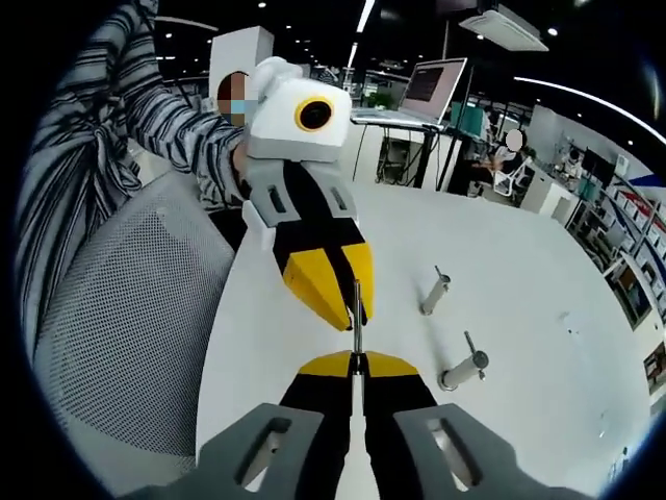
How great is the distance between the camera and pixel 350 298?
0.403 ft

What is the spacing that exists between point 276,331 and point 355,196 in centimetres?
34.6

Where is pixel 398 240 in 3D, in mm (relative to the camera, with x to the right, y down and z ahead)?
(89, -26, 374)

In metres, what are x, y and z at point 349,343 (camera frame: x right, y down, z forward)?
(0.003, 0.095, 0.226)

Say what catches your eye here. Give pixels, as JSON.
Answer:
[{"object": "mesh office chair", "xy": [136, 314]}]

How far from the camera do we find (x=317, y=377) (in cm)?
8.0

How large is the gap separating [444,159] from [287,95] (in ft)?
6.66

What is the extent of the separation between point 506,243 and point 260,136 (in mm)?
529

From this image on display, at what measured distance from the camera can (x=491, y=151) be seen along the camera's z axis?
1855mm

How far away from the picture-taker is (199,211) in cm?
26.6

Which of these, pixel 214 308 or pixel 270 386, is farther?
pixel 214 308

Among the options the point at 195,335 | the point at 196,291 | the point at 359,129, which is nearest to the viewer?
the point at 195,335

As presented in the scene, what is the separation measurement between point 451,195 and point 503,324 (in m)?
0.42

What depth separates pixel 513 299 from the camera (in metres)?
0.29

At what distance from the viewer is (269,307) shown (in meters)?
0.25

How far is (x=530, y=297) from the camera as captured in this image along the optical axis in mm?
299

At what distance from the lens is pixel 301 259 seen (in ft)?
0.38

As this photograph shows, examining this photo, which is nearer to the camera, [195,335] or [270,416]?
[270,416]
